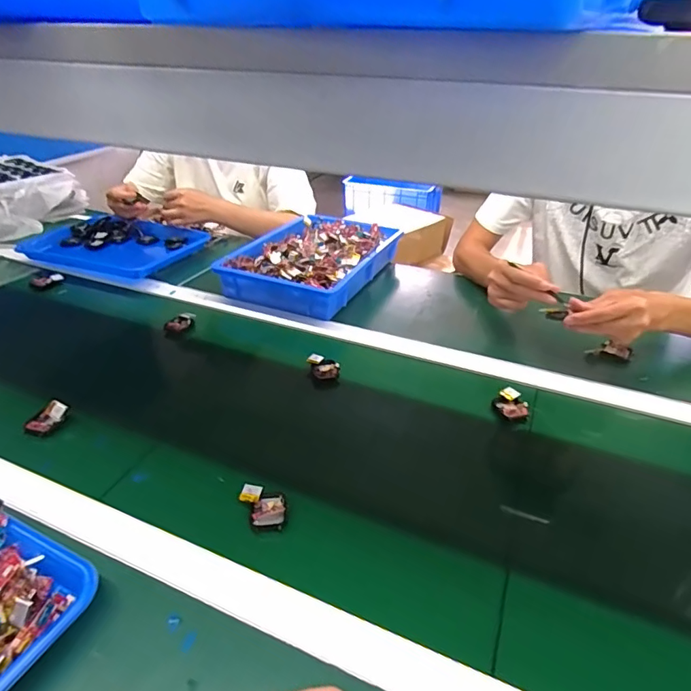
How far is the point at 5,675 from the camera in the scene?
34.6 cm

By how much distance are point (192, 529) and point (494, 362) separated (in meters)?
0.488

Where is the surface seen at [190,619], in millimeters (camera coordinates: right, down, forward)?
(-129, 229, 406)

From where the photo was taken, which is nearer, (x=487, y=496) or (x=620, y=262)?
(x=620, y=262)

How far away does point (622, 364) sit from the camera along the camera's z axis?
2.369 ft

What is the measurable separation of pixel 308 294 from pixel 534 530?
0.649 m

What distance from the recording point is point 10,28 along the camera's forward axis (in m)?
0.245

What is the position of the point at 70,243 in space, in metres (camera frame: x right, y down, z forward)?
(-0.570, -0.212, 1.005)

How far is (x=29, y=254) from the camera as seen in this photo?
3.131ft

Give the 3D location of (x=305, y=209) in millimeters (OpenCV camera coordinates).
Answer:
(-93, -317, 1136)

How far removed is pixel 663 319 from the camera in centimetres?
67.8

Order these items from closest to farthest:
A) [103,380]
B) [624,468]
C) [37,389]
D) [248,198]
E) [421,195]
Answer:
[37,389]
[103,380]
[624,468]
[248,198]
[421,195]

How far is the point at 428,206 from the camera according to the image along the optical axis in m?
2.644

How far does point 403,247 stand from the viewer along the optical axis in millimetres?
2279

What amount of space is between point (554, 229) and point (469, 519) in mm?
594

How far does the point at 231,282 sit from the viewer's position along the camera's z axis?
2.729 ft

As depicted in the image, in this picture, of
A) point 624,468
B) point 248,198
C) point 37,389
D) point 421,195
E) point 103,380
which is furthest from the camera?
point 421,195

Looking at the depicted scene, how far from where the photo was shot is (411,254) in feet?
7.500

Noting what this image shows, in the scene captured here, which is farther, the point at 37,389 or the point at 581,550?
the point at 581,550

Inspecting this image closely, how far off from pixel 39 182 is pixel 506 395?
1.122 m

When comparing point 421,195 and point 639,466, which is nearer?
point 639,466

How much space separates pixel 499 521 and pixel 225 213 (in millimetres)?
862

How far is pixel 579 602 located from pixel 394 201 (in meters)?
2.387
